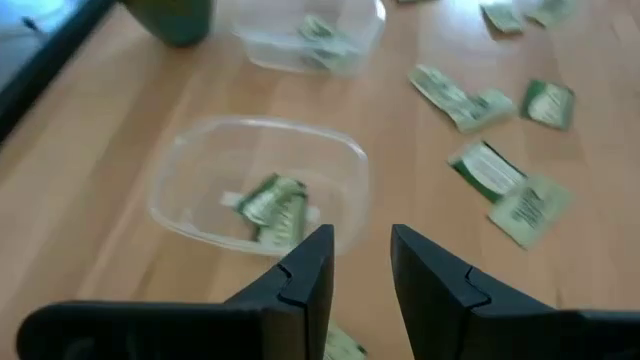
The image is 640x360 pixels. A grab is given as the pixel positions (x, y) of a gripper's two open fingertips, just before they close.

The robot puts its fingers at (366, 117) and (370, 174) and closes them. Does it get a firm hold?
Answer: No

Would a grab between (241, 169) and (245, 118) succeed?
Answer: Yes

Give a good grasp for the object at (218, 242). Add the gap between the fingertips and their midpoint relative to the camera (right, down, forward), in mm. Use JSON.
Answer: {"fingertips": [[244, 164], [265, 114]], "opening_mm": 55, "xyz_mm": [-58, -39, 280]}

